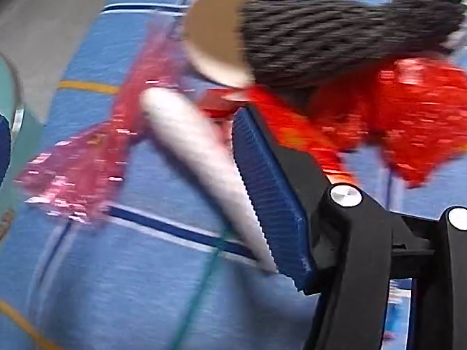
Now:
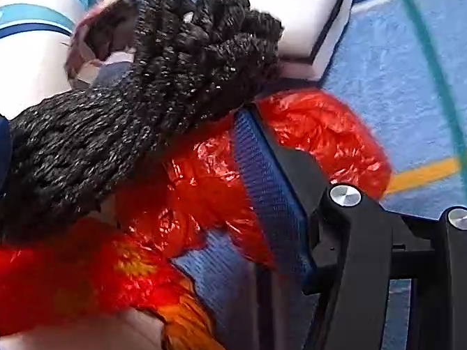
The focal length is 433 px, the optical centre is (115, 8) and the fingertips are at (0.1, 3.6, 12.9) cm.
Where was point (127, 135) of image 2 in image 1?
[393, 33]
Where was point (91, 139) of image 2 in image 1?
[373, 26]
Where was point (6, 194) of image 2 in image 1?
[313, 40]
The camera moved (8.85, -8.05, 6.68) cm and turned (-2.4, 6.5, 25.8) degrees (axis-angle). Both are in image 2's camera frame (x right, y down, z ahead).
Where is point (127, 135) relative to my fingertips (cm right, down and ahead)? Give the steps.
Same point in image 1: (393, 33)
Lens distortion: too large to triangulate
Depth ≈ 11.7 cm
Right of the camera = (x - centre x) * depth / focal length = (127 - 115) * 11.7 / 433 = 0.3 cm
Down from the camera = (y - centre y) * depth / focal length = (135 - 8) * 11.7 / 433 = 3.4 cm
Offset = (right, down, depth) - fingertips = (0.3, 3.4, 11.7) - (0.1, 3.6, 12.9) = (0.2, -0.2, -1.2) cm
If I closed now, would that point be between the fingertips? yes
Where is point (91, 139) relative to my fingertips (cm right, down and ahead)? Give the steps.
Same point in image 1: (373, 26)
Lens distortion: too large to triangulate
Depth ≈ 11.7 cm
Right of the camera ≈ -0.7 cm
Down from the camera ≈ 3.7 cm
Offset = (right, down, depth) - fingertips = (-0.7, 3.7, 11.7) - (0.1, 3.6, 12.9) = (-0.8, 0.1, -1.2) cm
If I closed now, would that point be between the fingertips? yes
